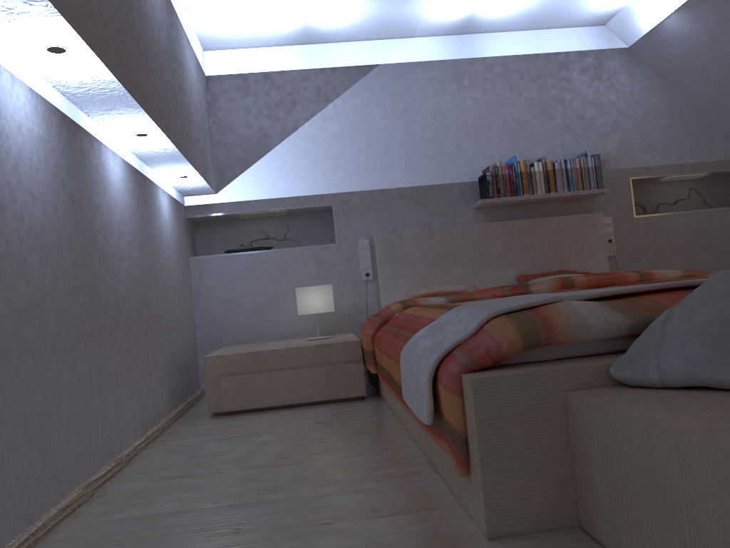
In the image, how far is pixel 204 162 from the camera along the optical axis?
156 inches

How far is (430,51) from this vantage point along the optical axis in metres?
4.56

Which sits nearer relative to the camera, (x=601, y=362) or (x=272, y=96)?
(x=601, y=362)

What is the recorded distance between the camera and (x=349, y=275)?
4.44 metres

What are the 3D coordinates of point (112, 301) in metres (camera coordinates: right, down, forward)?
(-1.02, 0.11, 2.56)

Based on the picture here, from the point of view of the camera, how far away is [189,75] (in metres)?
3.68

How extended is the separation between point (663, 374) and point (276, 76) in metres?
3.73

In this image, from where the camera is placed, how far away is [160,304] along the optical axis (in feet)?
11.0

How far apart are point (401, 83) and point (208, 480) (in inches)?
129

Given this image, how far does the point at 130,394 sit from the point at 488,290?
195 centimetres

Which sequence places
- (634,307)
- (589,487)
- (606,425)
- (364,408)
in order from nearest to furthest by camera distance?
(606,425) → (589,487) → (634,307) → (364,408)

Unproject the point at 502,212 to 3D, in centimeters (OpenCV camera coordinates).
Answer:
(99, -44, 456)

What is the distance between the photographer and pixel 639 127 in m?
4.67

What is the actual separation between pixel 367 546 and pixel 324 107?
11.6ft

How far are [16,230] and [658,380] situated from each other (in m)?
1.69

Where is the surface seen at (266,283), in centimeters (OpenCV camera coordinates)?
(-68, 7, 439)

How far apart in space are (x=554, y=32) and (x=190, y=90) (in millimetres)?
2691

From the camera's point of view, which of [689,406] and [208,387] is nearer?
[689,406]

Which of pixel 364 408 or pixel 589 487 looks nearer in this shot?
pixel 589 487

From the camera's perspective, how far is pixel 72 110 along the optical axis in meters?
2.31

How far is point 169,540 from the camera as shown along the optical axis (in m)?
1.60

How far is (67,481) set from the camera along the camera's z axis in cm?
194

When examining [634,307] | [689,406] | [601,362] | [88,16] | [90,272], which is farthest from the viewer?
[90,272]
